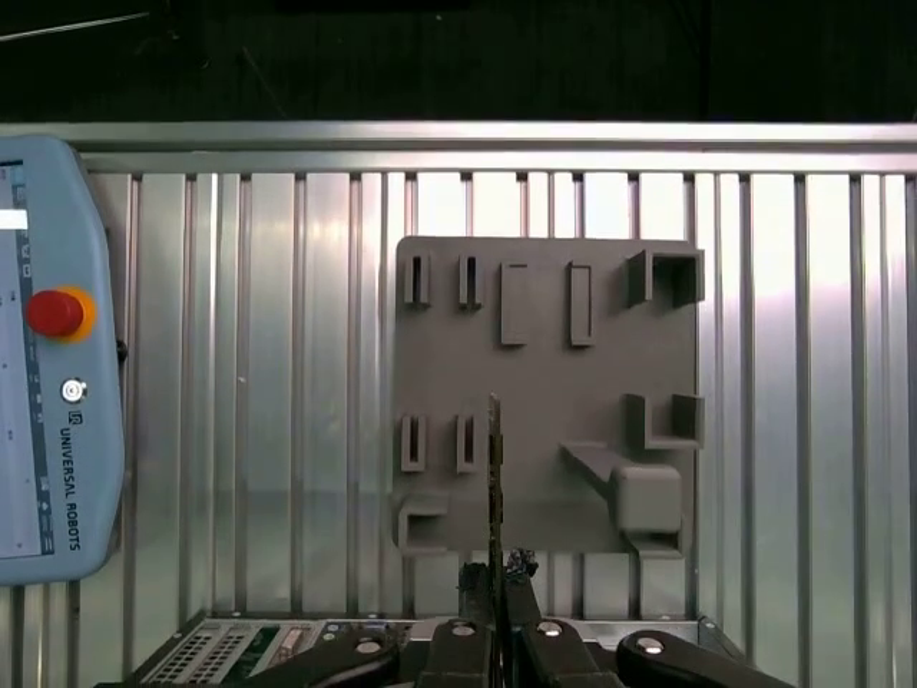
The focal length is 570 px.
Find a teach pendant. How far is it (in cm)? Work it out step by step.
Position in the image: (42, 359)
Endpoints: (62, 141), (62, 581)
Size in pixels = 581 - 141 = 440 px
Actual size ≈ 28.9 cm
Depth = focal length * actual size / size in pixels = 570 * 28.9 / 440 = 37.4 cm
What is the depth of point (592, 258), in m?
0.40
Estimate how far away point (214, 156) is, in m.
0.41
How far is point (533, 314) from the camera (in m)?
0.39
